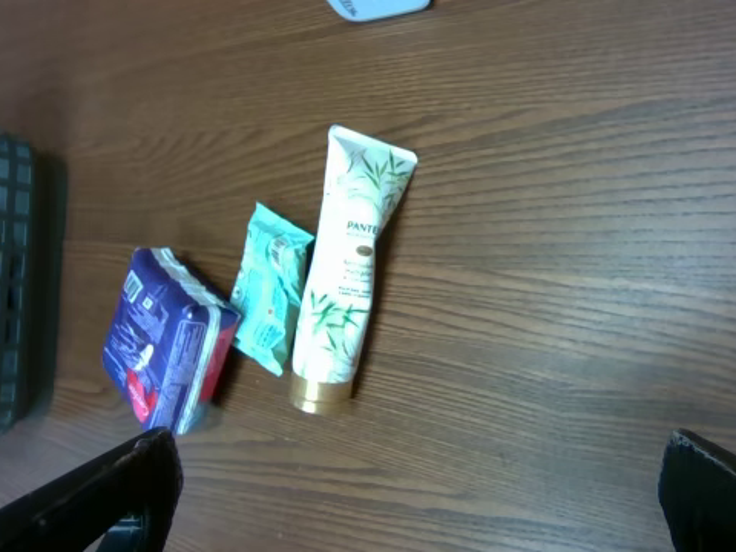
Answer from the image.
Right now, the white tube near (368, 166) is 11.7 inches from the gripper tips.
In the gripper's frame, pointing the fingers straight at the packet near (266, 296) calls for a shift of 5.2 inches left and 4.8 inches down.
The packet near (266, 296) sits 14.0 inches from the gripper's fingertips.
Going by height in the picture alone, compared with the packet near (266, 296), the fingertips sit lower.
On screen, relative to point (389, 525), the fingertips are higher.
